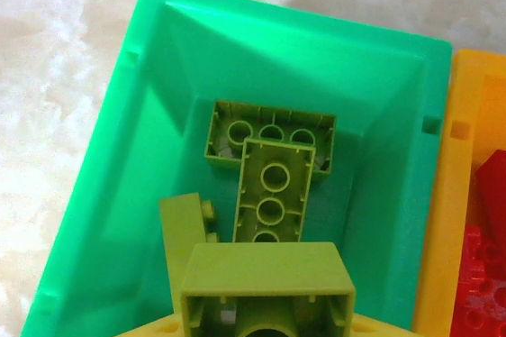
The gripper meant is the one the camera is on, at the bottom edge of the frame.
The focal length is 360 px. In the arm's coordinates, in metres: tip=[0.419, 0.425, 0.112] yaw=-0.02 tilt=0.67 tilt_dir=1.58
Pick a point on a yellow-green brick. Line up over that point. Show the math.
Yellow-green brick: pixel (260, 277)
Going straight down, the gripper lands at: (259, 329)
Error right in the picture ~ 0.001 m
Error up in the picture ~ 0.013 m
Picture right, in the arm's axes = (cos(yaw), sin(yaw)) = (cos(-0.02), sin(-0.02)) = (1.000, -0.020)
Picture up, in the arm's axes = (-sin(yaw), cos(yaw)) = (0.020, 1.000)
Move = error right * picture right + error up * picture up = 0.001 * (1.000, -0.020) + 0.013 * (0.020, 1.000) = (0.001, 0.013) m
Target = tip + move = (0.419, 0.425) + (0.001, 0.013) = (0.420, 0.438) m
Length of the move = sqrt(0.001**2 + 0.013**2) = 0.013 m
Lined up before the move (within 0.02 m)? 0.013 < 0.02, so yes
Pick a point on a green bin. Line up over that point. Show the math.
Green bin: pixel (140, 165)
Going straight down, the gripper lands at: (259, 329)
Error right in the picture ~ -0.048 m
Error up in the picture ~ 0.057 m
Picture right, in the arm's axes = (cos(yaw), sin(yaw)) = (cos(-0.02), sin(-0.02)) = (1.000, -0.020)
Picture up, in the arm's axes = (-sin(yaw), cos(yaw)) = (0.020, 1.000)
Move = error right * picture right + error up * picture up = -0.048 * (1.000, -0.020) + 0.057 * (0.020, 1.000) = (-0.047, 0.058) m
Target = tip + move = (0.419, 0.425) + (-0.047, 0.058) = (0.372, 0.483) m
Length of the move = sqrt((-0.047)**2 + 0.058**2) = 0.075 m
Lined up before the move (within 0.02 m)? 0.075 >= 0.02, so no
